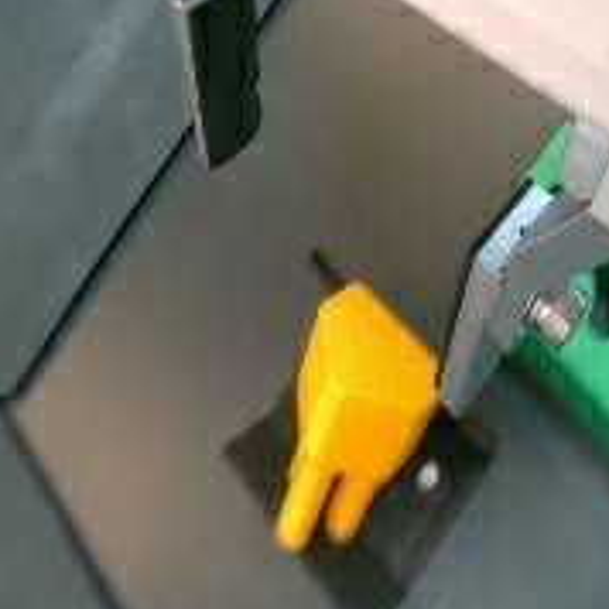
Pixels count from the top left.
Checking: how far is the fixture located at column 381, row 555 from my camera right now, in cm? Round it. -> 31
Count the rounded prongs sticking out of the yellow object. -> There are two rounded prongs.
Given the surface at column 162, row 412 and the surface at column 579, row 80, return the one closer to the camera. -> surface at column 579, row 80
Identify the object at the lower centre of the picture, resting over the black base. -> It is a yellow-orange plug-shaped piece with two rounded prongs.
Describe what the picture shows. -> A yellow-orange plug-shaped piece with two prongs sits over a black base on a grey surface, with gripper fingers at the top and right and part of a green item at the right edge.
Depth-wise, how much farther is the surface at column 443, row 508 than the surface at column 337, row 429, in cm? Round it. -> 6
